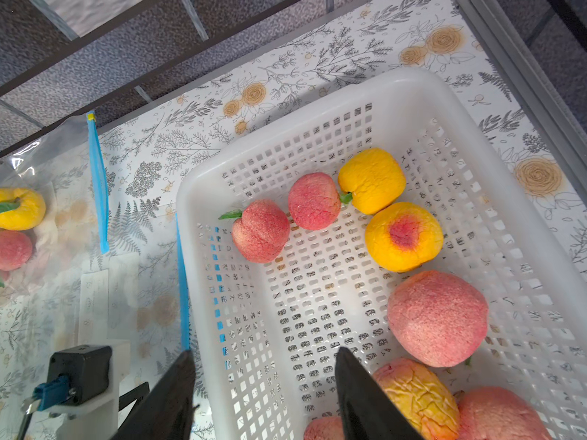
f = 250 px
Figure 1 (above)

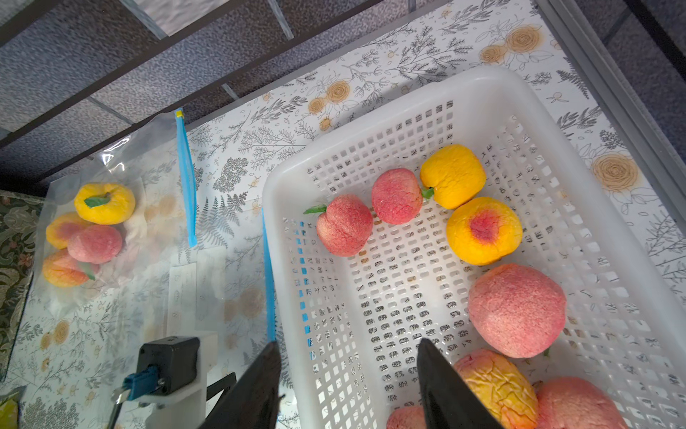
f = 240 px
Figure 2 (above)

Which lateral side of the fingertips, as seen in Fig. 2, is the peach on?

right

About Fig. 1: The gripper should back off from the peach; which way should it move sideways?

left

